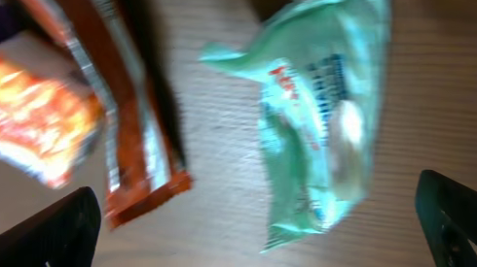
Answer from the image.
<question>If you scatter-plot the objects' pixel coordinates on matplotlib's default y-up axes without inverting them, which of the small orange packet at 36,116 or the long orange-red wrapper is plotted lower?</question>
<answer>The long orange-red wrapper.</answer>
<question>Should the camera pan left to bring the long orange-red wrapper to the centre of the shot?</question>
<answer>Yes.</answer>
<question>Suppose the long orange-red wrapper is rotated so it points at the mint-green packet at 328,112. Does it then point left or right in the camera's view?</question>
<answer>Right.</answer>
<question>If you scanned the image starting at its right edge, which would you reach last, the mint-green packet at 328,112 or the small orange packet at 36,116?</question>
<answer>The small orange packet.</answer>
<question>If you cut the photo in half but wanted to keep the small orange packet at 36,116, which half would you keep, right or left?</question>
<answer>Left.</answer>
